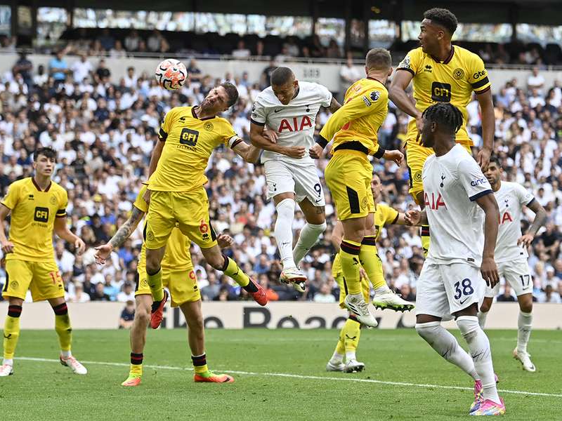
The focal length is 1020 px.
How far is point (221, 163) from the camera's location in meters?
29.3

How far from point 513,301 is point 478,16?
17012mm

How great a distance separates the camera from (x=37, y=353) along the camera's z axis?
17099mm

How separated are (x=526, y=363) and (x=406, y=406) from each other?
4.99 m

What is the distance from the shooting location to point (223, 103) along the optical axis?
1164 cm

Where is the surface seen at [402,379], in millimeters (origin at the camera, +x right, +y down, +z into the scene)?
(1459, 2031, 12139)

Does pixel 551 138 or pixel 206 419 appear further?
pixel 551 138

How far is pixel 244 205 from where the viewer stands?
2762 centimetres

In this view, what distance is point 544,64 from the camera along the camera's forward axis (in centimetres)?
3888

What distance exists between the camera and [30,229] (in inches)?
542

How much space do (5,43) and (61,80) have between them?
4809 mm

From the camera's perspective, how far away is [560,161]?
3211 cm

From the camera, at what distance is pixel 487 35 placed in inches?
1575

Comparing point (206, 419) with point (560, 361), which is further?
point (560, 361)

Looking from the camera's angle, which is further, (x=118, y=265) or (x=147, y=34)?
(x=147, y=34)

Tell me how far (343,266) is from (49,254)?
4.47 metres

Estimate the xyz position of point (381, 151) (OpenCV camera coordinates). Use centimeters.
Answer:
(116, -68, 1176)

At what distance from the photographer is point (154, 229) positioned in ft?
37.4

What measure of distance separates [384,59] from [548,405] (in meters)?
4.33

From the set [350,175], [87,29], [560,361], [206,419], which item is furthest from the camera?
[87,29]

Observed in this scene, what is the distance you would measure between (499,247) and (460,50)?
4.55m

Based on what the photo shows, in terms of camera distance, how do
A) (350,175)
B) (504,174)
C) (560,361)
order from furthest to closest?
(504,174)
(560,361)
(350,175)

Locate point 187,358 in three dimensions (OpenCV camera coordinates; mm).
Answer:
(-1446, 2292, 15683)
